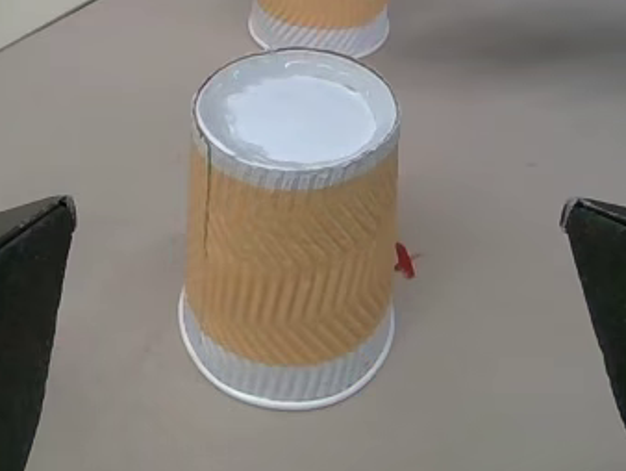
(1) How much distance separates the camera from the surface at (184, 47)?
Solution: About 34.5 centimetres from the camera.
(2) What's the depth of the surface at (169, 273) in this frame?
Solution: About 24.9 centimetres.
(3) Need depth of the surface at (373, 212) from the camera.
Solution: The camera is 18.7 centimetres from the surface at (373, 212).
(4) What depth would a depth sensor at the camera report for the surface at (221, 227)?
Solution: That's 18.5 centimetres.
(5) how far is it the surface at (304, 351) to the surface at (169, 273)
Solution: 6.8 centimetres
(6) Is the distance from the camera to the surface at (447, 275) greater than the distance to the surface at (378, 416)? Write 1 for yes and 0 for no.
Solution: 1
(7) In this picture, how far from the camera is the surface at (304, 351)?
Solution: Maybe 20.2 centimetres.
